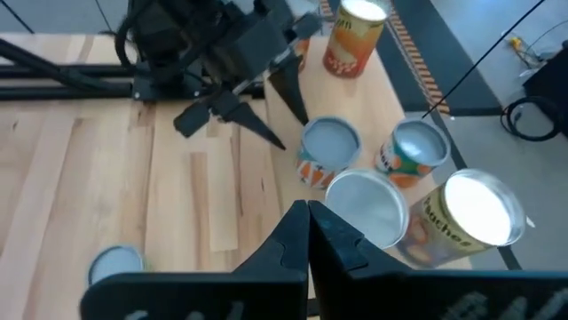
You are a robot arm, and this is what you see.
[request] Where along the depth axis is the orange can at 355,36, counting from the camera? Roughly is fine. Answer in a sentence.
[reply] From the viewpoint of this photo, the orange can at 355,36 is 376 mm away.
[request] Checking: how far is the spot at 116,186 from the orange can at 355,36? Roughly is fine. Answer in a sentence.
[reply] The 3D distance between the spot at 116,186 and the orange can at 355,36 comes to 424 mm.
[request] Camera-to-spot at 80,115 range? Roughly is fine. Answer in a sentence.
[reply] From the viewpoint of this photo, the spot at 80,115 is 520 mm away.
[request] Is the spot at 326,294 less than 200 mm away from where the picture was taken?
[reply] Yes
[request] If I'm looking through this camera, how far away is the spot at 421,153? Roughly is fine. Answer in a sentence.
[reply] Along the camera's viewing axis, the spot at 421,153 is 324 mm out.
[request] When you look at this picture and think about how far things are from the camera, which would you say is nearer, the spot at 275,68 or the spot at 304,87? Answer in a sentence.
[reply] Weighing the spot at 275,68 against the spot at 304,87 for camera distance, the nearer is the spot at 275,68.
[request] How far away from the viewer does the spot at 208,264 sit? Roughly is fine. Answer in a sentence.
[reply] The range from the camera to the spot at 208,264 is 421 mm.
